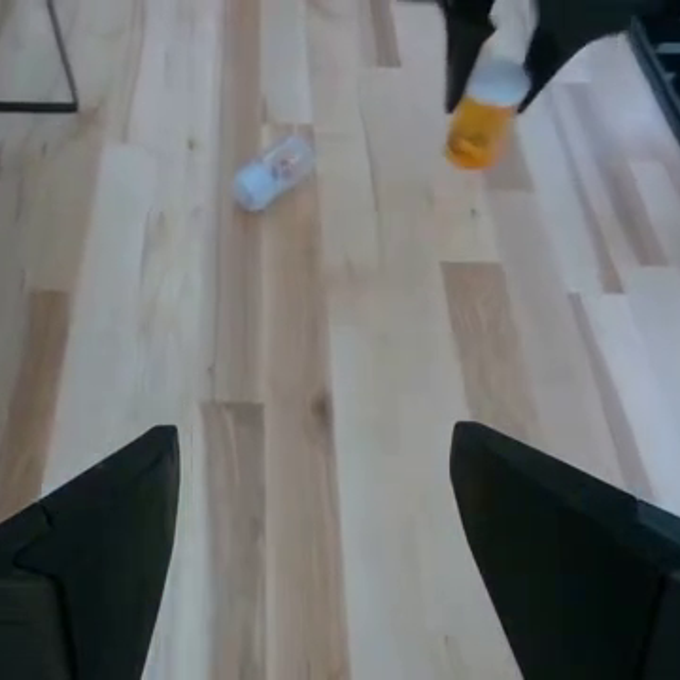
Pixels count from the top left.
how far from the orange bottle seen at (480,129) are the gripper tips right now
42.7 centimetres.
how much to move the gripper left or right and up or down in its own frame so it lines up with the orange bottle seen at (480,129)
Right: 15.6 centimetres / up: 5.3 centimetres.
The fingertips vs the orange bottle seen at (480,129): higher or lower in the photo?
Lower.
